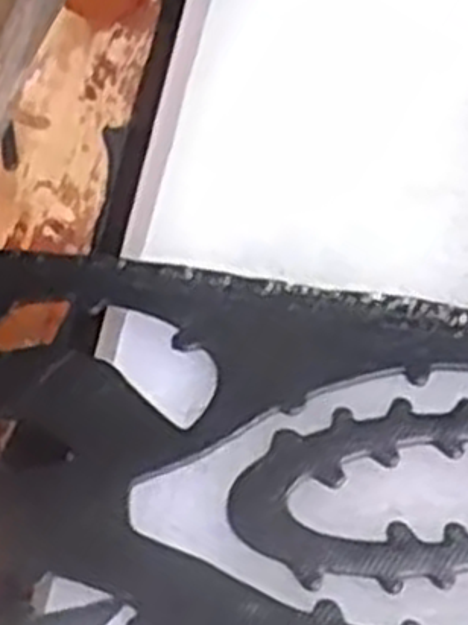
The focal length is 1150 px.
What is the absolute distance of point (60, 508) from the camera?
393 millimetres

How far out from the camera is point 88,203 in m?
0.54

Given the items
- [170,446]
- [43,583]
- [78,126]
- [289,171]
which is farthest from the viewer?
[78,126]

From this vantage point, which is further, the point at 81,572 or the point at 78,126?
the point at 78,126

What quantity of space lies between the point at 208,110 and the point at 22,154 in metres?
0.09

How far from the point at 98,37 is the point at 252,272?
0.21 metres

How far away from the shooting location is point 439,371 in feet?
1.48

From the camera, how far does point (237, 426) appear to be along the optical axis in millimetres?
421

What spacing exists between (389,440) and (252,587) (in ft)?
0.26

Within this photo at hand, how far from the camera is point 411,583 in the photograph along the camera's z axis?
0.39 m

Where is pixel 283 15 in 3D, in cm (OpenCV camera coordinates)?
(2.4, -14.9, 59.2)

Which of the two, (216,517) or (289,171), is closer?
(216,517)

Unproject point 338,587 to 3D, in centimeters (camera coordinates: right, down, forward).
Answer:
(3.5, 9.3, 38.7)

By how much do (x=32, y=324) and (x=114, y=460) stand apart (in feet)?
0.34

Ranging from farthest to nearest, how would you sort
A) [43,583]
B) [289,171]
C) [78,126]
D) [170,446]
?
[78,126] → [289,171] → [170,446] → [43,583]

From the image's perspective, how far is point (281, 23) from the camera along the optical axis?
58.7 centimetres

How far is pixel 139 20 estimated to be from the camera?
0.62 m

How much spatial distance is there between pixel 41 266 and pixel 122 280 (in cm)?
3.3

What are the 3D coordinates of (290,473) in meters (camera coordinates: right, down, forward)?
(0.020, 0.058, 0.413)

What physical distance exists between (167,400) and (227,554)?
66mm

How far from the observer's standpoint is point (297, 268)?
1.542 ft

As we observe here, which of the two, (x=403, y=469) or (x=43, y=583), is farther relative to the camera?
(x=403, y=469)

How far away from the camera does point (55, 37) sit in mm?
612
